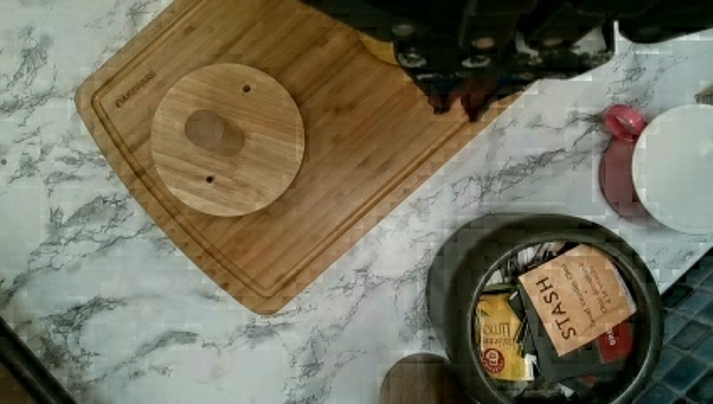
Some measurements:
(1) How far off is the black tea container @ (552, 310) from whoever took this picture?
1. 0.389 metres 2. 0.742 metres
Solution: 1. 0.389 metres
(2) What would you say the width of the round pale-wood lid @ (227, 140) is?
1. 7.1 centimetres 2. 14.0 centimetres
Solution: 2. 14.0 centimetres
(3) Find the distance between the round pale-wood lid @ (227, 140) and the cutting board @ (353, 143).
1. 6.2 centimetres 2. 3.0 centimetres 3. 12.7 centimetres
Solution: 3. 12.7 centimetres
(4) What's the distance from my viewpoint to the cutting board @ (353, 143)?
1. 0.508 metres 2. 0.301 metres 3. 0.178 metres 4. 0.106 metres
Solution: 1. 0.508 metres
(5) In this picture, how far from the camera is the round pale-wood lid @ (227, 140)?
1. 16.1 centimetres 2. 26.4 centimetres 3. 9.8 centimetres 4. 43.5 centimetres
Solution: 4. 43.5 centimetres
